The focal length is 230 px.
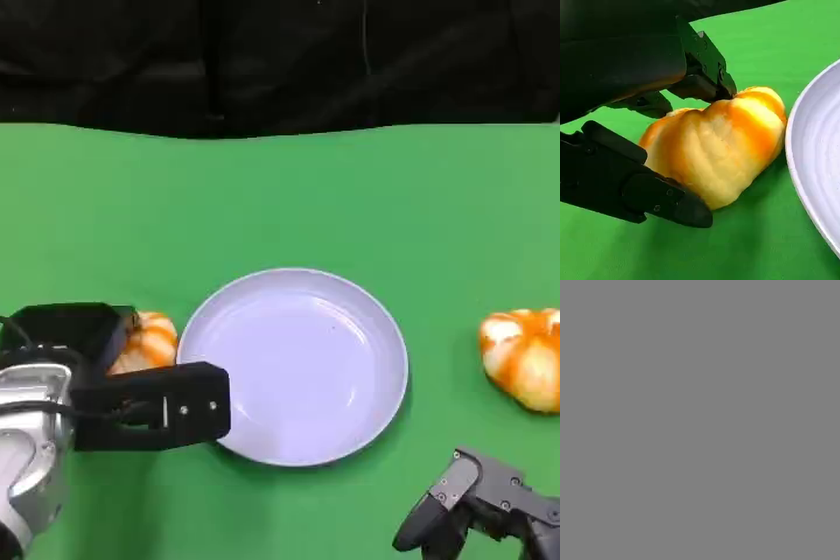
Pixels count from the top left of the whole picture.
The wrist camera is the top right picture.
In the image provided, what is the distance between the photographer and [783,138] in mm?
138

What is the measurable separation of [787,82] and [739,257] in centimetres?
15.4

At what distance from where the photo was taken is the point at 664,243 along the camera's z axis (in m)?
0.14

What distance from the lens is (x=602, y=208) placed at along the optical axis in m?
0.09

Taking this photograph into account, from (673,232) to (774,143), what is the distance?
3.19 inches

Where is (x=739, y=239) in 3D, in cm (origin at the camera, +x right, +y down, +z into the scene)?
(2.1, 5.3, 12.3)

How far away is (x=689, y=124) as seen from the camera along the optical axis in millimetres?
130

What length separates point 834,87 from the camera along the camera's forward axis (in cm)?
15.4

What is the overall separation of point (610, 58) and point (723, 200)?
91 mm

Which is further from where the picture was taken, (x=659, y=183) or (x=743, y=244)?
(x=743, y=244)

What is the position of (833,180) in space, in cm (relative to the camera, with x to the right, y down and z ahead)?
(7.1, 2.1, 12.4)

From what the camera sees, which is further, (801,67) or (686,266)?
(801,67)

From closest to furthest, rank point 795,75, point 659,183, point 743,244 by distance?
point 659,183, point 743,244, point 795,75

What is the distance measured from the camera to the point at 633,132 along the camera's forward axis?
242 millimetres

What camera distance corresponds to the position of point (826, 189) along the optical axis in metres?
0.12

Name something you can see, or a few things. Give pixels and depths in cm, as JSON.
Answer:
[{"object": "bread", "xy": [723, 143], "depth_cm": 12.7}]

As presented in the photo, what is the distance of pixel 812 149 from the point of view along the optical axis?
136mm
